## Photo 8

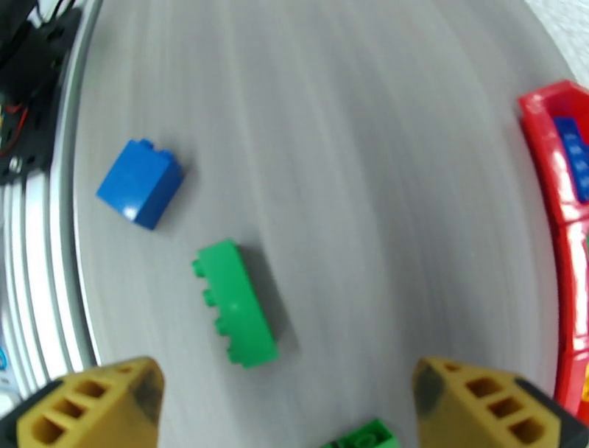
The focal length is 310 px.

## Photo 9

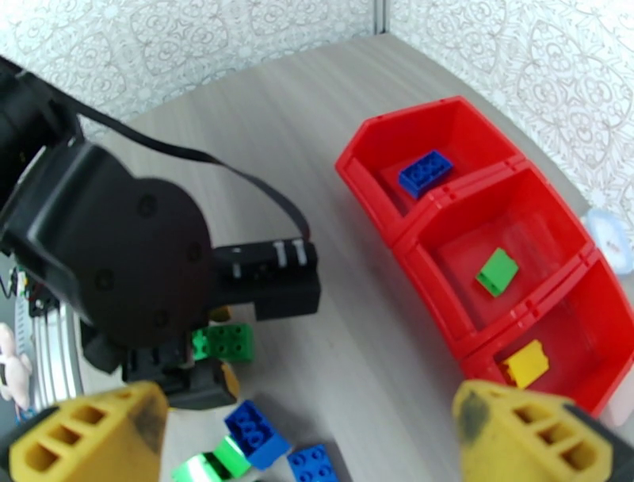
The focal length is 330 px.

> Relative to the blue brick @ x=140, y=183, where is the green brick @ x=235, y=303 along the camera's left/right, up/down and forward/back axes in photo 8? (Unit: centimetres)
Right by 5.3 centimetres; down by 6.0 centimetres; back by 0.3 centimetres
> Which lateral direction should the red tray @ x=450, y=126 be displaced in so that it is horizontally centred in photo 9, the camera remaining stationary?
Left
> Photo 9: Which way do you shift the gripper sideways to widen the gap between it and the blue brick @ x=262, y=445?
Right
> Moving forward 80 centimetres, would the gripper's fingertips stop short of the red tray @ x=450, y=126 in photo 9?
No
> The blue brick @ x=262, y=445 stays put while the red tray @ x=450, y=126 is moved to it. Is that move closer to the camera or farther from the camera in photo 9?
Closer
